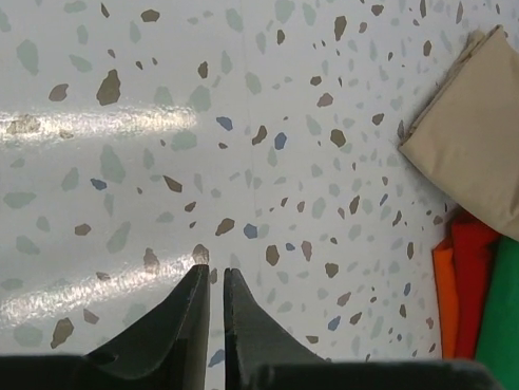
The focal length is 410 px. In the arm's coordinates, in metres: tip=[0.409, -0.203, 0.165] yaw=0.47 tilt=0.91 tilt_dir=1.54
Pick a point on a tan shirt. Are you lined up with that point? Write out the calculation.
Tan shirt: pixel (496, 127)
Spot straight below the gripper: (104, 227)
Gap right in the picture ≈ 0.425 m
Gap up in the picture ≈ 0.091 m
Picture right, in the arm's axes = (cos(yaw), sin(yaw)) = (cos(0.47), sin(0.47)) = (0.892, 0.453)
Picture up, in the arm's axes = (-sin(yaw), cos(yaw)) = (-0.453, 0.892)
Move = gap right * picture right + gap up * picture up = 0.425 * (0.892, 0.453) + 0.091 * (-0.453, 0.892) = (0.338, 0.274) m
Goal = tip + move = (0.409, -0.203) + (0.338, 0.274) = (0.747, 0.071) m
Distance to move = sqrt(0.338^2 + 0.274^2) = 0.435 m
Lined up (within 0.02 m)? 0.435 >= 0.02, so no
